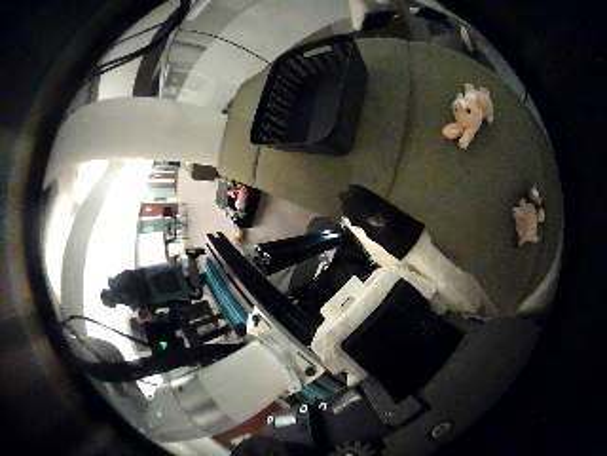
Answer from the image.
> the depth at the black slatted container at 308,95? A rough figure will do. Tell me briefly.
Close to 16 inches.
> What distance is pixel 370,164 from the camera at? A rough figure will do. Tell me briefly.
13 inches, roughly.
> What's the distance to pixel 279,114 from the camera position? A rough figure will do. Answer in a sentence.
It's roughly 17 inches from the lens.
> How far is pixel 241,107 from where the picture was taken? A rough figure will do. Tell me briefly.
Somewhere near 28 inches.
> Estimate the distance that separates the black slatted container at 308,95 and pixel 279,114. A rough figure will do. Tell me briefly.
5 inches
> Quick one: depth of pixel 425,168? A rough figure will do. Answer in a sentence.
It's 10 inches away.
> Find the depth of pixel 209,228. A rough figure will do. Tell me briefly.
105 inches or so.
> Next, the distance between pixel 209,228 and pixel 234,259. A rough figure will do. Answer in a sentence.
The distance is about 119 inches.
